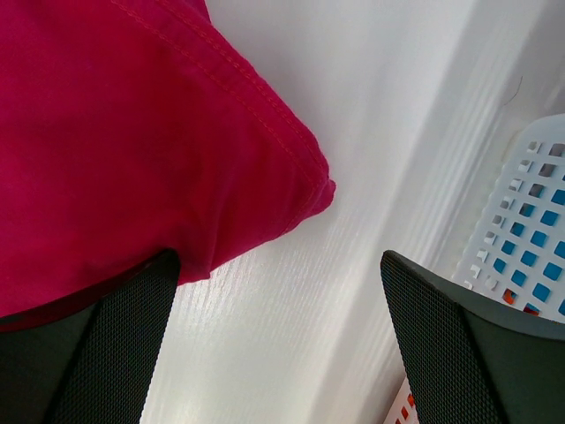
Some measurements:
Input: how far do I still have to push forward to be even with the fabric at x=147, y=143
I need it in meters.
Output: 0.018
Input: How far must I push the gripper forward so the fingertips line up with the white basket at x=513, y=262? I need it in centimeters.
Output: 0.9
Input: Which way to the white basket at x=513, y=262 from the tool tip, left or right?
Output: right
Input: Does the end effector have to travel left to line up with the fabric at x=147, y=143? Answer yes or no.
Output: Yes.
